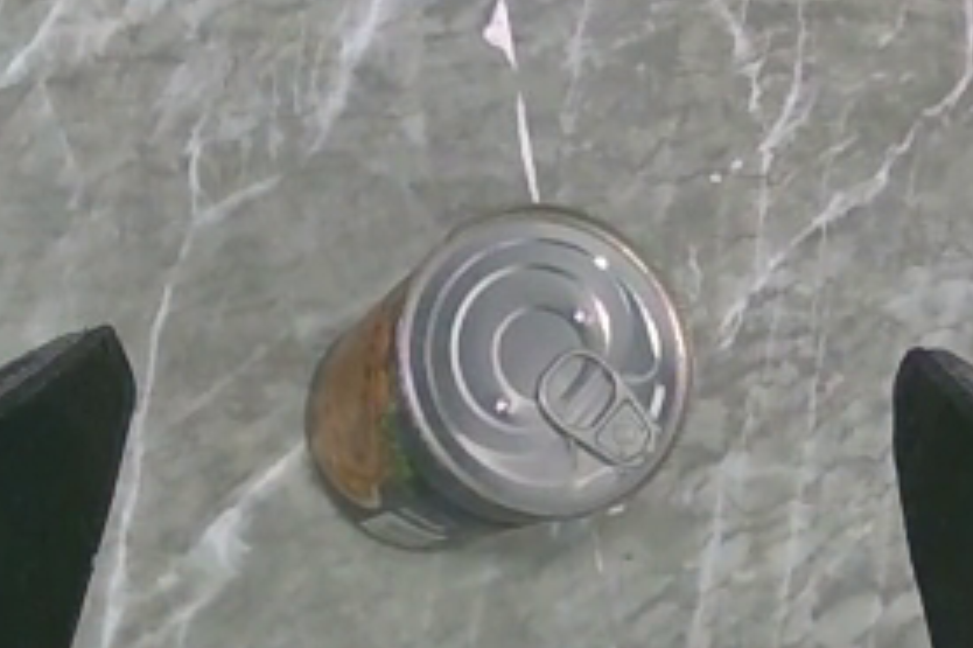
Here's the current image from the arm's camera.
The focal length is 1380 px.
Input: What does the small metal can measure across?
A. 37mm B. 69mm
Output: B
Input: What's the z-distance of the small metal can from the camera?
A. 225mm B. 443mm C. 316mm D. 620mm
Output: C
